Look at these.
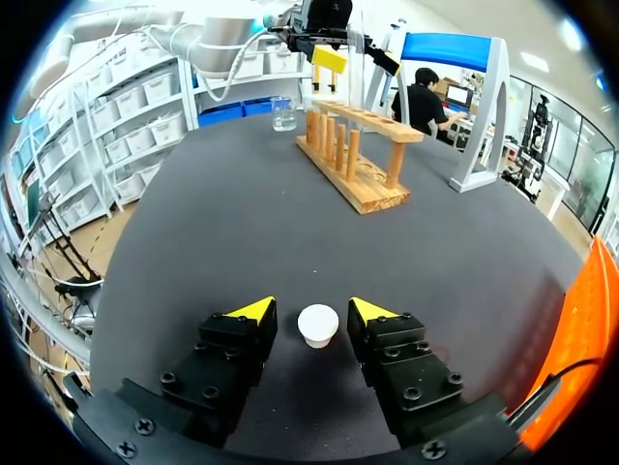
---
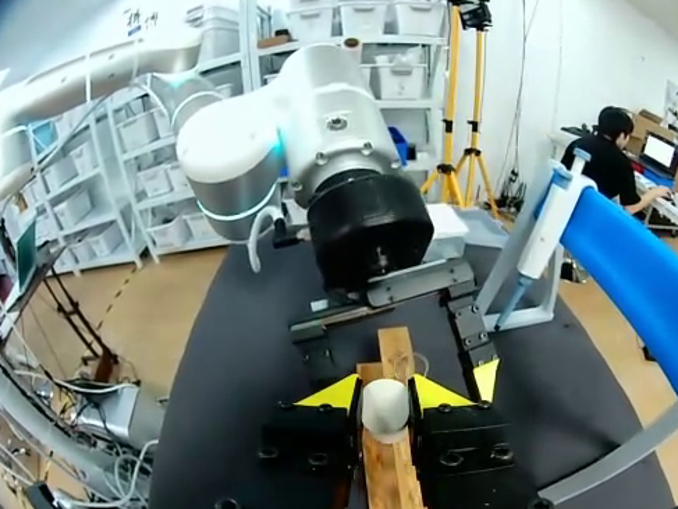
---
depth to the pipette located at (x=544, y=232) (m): 0.237
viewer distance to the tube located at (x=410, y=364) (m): 0.288
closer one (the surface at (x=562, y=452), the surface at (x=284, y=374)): surface at (x=562, y=452)
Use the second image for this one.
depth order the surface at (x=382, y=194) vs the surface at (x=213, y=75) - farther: surface at (x=213, y=75)
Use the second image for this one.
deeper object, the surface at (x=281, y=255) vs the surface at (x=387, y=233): surface at (x=281, y=255)
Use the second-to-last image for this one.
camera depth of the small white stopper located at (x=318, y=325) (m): 0.097
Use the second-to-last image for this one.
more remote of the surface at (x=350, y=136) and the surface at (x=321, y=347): surface at (x=350, y=136)
